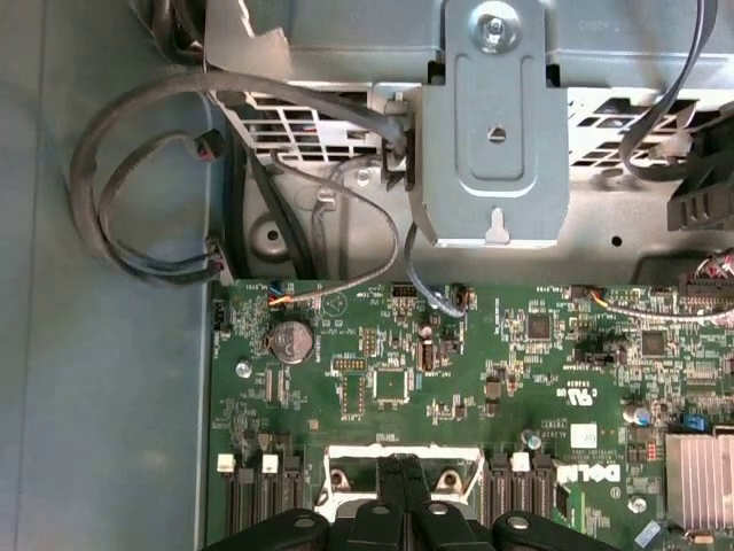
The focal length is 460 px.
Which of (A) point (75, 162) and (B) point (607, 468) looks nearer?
(A) point (75, 162)

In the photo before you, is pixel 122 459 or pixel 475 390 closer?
pixel 122 459

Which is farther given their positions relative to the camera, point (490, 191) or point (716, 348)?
point (716, 348)

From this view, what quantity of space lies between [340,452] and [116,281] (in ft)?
0.434

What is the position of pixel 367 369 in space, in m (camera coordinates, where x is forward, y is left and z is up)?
(0.225, 0.000, -0.044)

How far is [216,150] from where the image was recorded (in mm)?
188

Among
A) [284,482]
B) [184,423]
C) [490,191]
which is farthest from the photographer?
[284,482]

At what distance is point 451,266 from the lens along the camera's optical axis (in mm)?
243

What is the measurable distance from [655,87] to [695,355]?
144 mm

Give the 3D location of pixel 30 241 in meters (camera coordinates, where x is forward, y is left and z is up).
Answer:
(0.106, 0.080, 0.009)

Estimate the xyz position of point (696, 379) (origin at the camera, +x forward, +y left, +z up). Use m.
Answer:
(0.226, -0.166, -0.049)

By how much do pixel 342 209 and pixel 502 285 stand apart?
0.093 metres

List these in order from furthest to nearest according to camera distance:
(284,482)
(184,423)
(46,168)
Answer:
(284,482)
(184,423)
(46,168)

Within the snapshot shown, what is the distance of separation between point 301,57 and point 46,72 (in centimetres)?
7.3

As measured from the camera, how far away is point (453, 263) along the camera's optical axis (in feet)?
0.798

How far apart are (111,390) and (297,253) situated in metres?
0.116

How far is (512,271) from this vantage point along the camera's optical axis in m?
0.243

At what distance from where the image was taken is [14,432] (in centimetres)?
10.2

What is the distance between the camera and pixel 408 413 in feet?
0.736

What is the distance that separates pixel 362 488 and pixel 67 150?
18.1cm

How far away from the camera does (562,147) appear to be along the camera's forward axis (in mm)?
148

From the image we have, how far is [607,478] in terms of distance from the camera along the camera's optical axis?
0.223 meters

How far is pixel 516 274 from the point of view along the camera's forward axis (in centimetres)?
24.3
